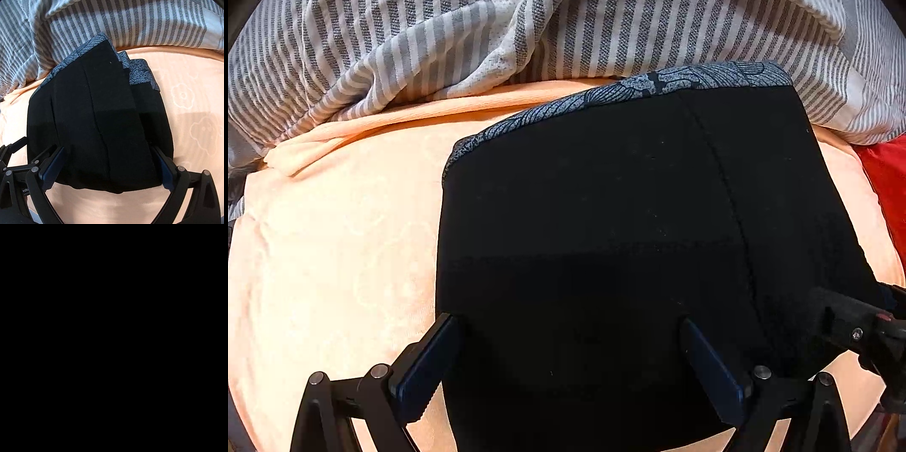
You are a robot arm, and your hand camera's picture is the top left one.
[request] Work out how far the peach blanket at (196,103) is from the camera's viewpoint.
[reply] It's 13.6 cm away.
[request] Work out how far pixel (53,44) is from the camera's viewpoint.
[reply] It's 16.1 cm away.
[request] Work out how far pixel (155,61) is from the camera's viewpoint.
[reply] It's 17.7 cm away.
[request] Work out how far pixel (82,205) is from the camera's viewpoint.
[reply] It's 13.3 cm away.
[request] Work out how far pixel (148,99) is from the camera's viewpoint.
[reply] It's 10.6 cm away.
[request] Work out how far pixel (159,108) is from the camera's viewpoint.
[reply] It's 10.5 cm away.
